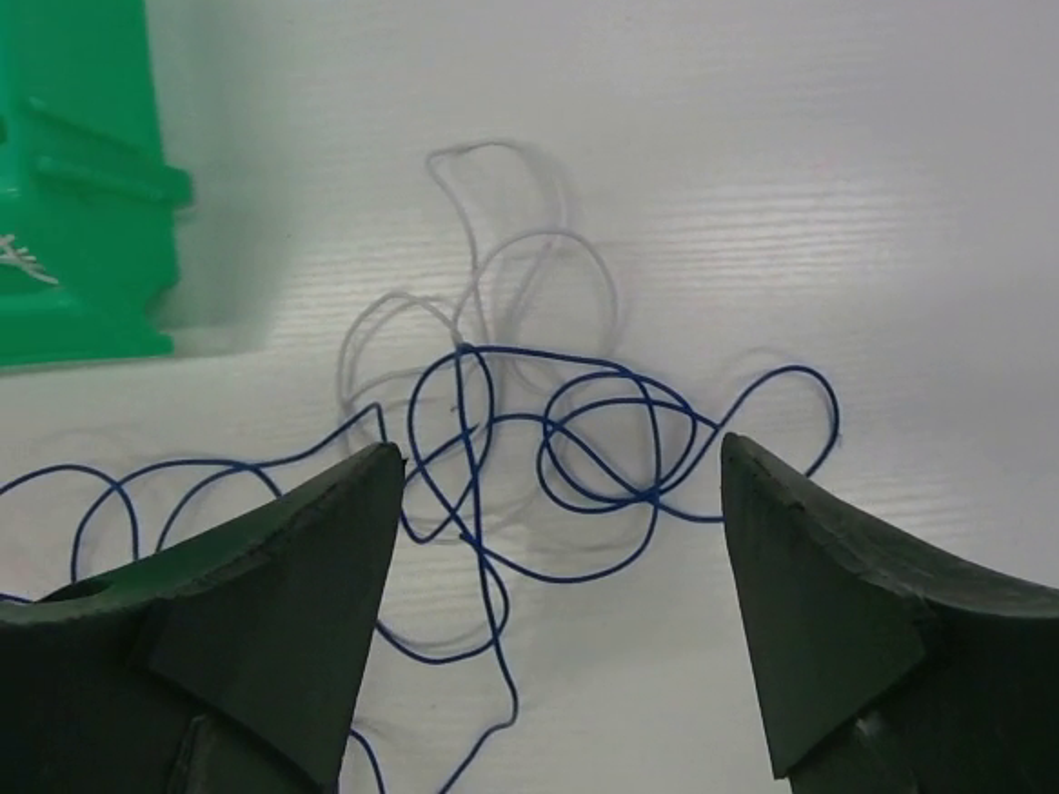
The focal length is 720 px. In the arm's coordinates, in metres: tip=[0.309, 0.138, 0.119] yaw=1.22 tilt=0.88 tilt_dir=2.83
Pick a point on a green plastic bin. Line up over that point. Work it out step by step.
Green plastic bin: pixel (91, 195)
Where the gripper would land: (586, 420)
Error right in the image ~ -0.133 m
Error up in the image ~ 0.069 m
Image right, in the arm's axes = (cos(yaw), sin(yaw)) = (cos(1.22), sin(1.22)) = (0.344, 0.939)
Image up, in the arm's axes = (-sin(yaw), cos(yaw)) = (-0.939, 0.344)
Move = error right * image right + error up * image up = -0.133 * (0.344, 0.939) + 0.069 * (-0.939, 0.344) = (-0.111, -0.101) m
New position = tip + move = (0.309, 0.138) + (-0.111, -0.101) = (0.198, 0.037) m
Distance to move = sqrt((-0.111)**2 + (-0.101)**2) = 0.150 m
Lined up already (within 0.02 m)? 0.150 >= 0.02, so no
